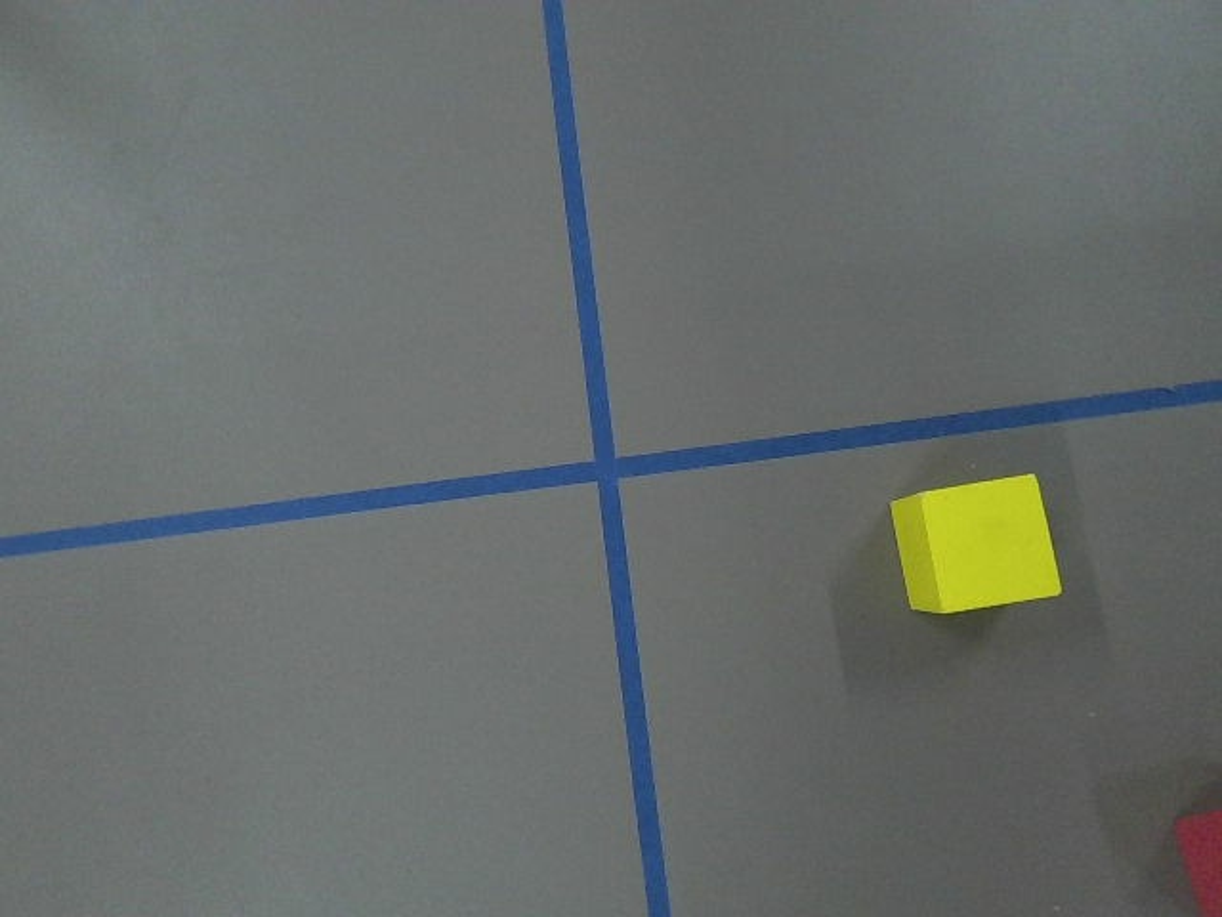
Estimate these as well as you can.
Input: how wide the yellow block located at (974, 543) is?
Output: about 2.4 inches
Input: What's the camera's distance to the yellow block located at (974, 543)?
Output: about 14.5 inches
